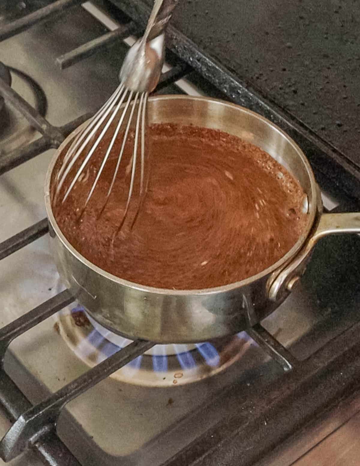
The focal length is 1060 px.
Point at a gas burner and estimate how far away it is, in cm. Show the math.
Pixel: (151, 360)
Opposite edges: (55, 327), (234, 362)
Size in the image = √((234 − 55)² + (362 − 327)²) = 182 px
Actual size ≈ 13.0 cm
Depth = focal length × actual size ÷ size in the image = 1060 × 13.0 ÷ 182 = 75.7 cm
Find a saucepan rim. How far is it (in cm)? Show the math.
Pixel: (203, 290)
Opposite edges: (52, 225), (316, 201)
Size in the image = √((316 − 52)² + (225 − 201)²) = 265 px
Actual size ≈ 17.3 cm
Depth = focal length × actual size ÷ size in the image = 1060 × 17.3 ÷ 265 = 69.2 cm
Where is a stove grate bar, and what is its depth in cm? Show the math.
Pixel: (96, 45)
Opposite edges: (58, 64), (135, 25)
Size in the image = √((135 − 58)² + (64 − 25)²) = 86 px
Actual size ≈ 7.0 cm
Depth = focal length × actual size ÷ size in the image = 1060 × 7.0 ÷ 86 = 86.3 cm
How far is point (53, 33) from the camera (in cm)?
93.9
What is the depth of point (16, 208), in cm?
82.0
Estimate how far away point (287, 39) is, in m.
0.858
